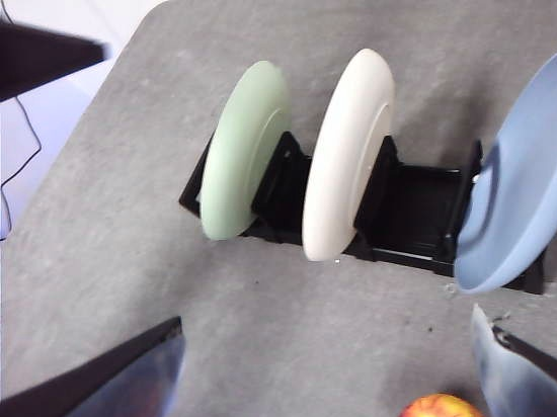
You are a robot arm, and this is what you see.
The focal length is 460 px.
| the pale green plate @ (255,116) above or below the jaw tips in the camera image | Above |
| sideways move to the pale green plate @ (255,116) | Left 2.8 in |
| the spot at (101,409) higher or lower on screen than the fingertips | Lower |
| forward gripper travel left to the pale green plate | 12.8 in |
